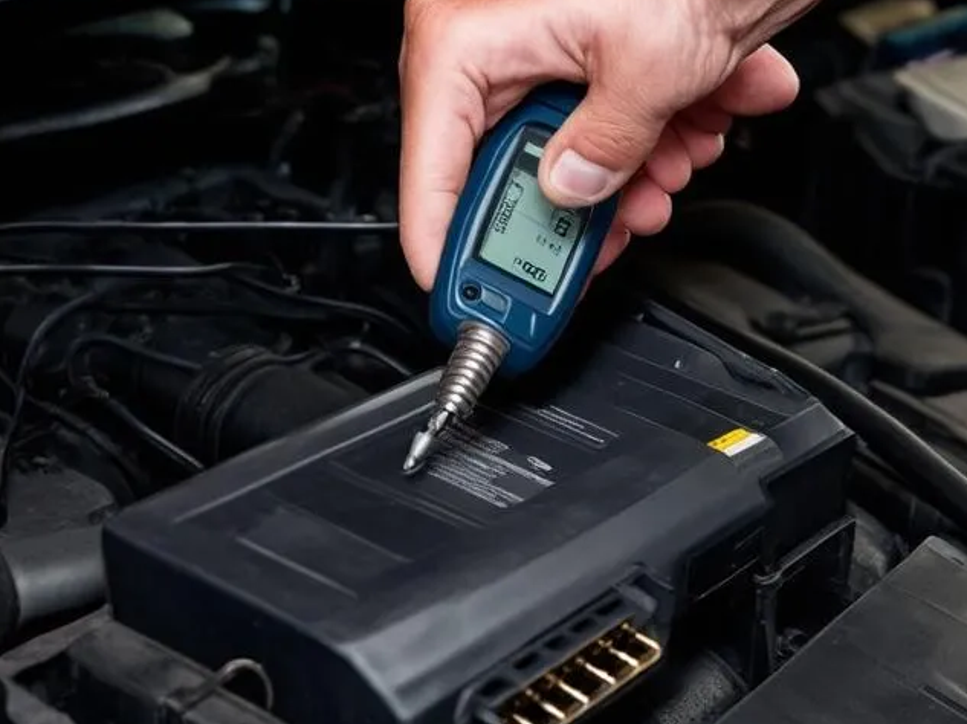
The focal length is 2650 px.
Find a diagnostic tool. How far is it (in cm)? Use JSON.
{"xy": [509, 266], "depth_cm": 92.8}
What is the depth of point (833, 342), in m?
1.154
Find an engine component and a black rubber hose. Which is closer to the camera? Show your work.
Engine component: at (481, 555), depth ≈ 84.1 cm
Black rubber hose: at (897, 323), depth ≈ 119.1 cm
Compare the depths: 84.1 < 119.1
Answer: engine component
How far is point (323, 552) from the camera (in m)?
0.836
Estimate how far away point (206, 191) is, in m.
1.234
